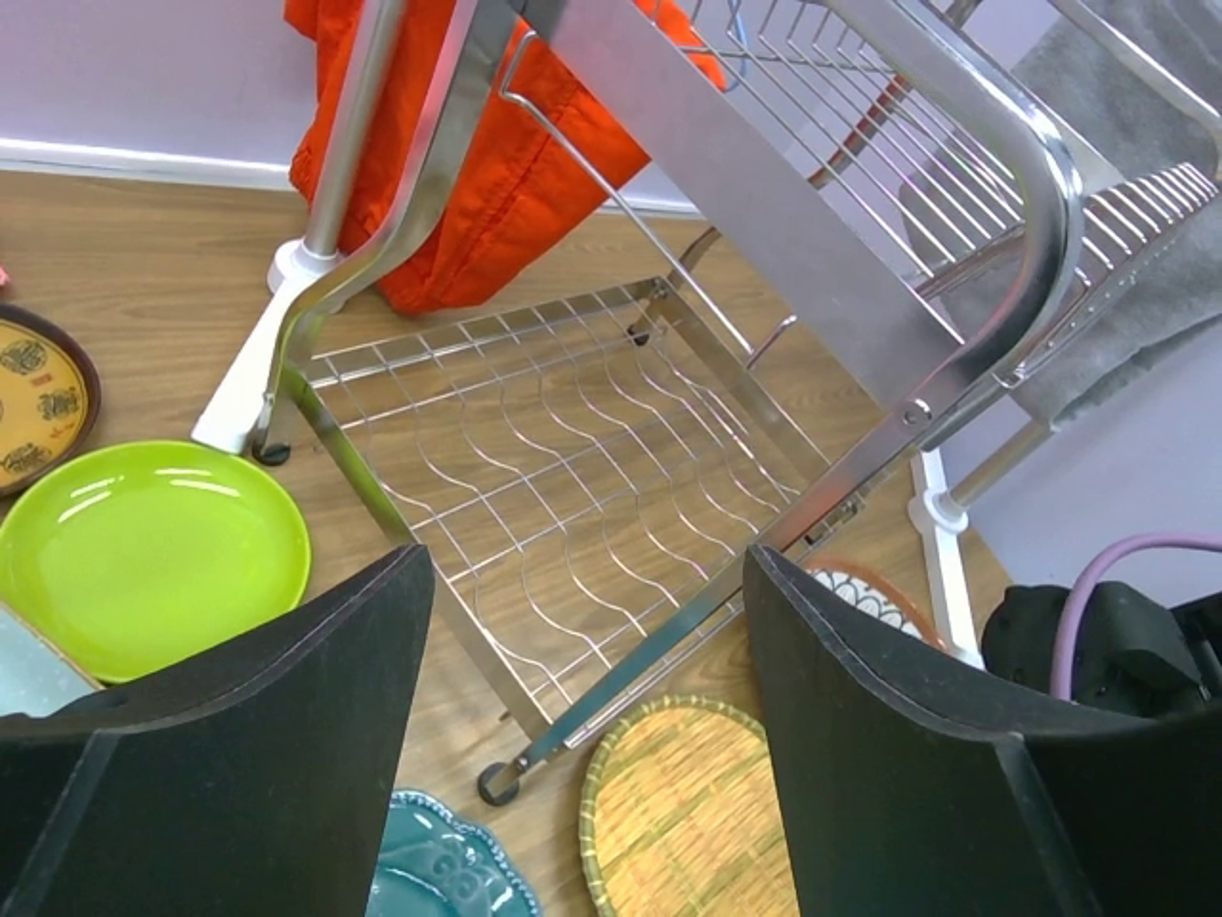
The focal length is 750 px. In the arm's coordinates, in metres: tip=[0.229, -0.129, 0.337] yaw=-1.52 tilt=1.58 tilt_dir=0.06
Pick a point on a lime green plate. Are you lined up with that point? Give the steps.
Lime green plate: pixel (146, 553)
Going straight down, the gripper lands at: (314, 883)
Offset right in the image ≈ -0.135 m
Offset up in the image ≈ 0.155 m
Image right, in the arm's axes = (cos(yaw), sin(yaw)) = (cos(-1.52), sin(-1.52)) = (0.051, -0.999)
Image up, in the arm's axes = (-sin(yaw), cos(yaw)) = (0.999, 0.051)
Move = offset right * image right + offset up * image up = -0.135 * (0.051, -0.999) + 0.155 * (0.999, 0.051) = (0.148, 0.143) m
Goal = tip + move = (0.229, -0.129) + (0.148, 0.143) = (0.377, 0.014) m
Length of the move = sqrt(0.148^2 + 0.143^2) = 0.206 m
Lined up (within 0.02 m)? 0.206 >= 0.02, so no
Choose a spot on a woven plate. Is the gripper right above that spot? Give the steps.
Woven plate: pixel (680, 812)
Going straight down, the gripper lands at: (314, 883)
Offset right in the image ≈ 0.209 m
Offset up in the image ≈ 0.059 m
Image right, in the arm's axes = (cos(yaw), sin(yaw)) = (cos(-1.52), sin(-1.52)) = (0.051, -0.999)
Image up, in the arm's axes = (-sin(yaw), cos(yaw)) = (0.999, 0.051)
Move = offset right * image right + offset up * image up = 0.209 * (0.051, -0.999) + 0.059 * (0.999, 0.051) = (0.070, -0.206) m
Goal = tip + move = (0.229, -0.129) + (0.070, -0.206) = (0.299, -0.335) m
Length of the move = sqrt(0.070^2 + (-0.206)^2) = 0.218 m
Lined up (within 0.02 m)? 0.218 >= 0.02, so no
